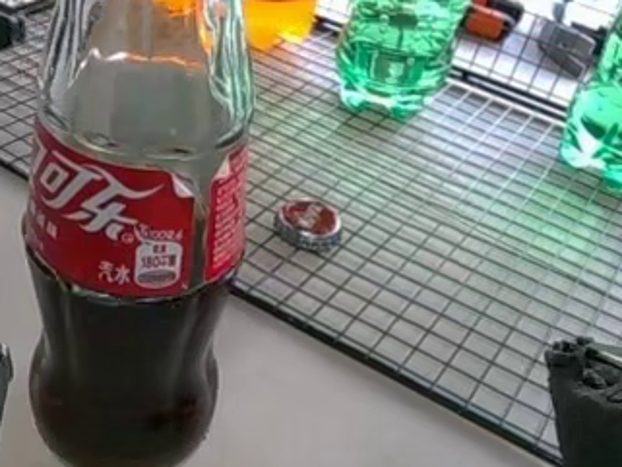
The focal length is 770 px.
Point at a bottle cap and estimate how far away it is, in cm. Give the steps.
Pixel: (309, 223)
Endpoints: (276, 216), (340, 232)
Size in the image = √((340 - 276)² + (232 - 216)²) = 66 px
True size ≈ 2.7 cm
Distance = focal length · true size / size in the image = 770 · 2.7 / 66 = 31.5 cm
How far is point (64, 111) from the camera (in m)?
0.153
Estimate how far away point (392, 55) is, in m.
0.370
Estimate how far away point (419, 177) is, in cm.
37.6
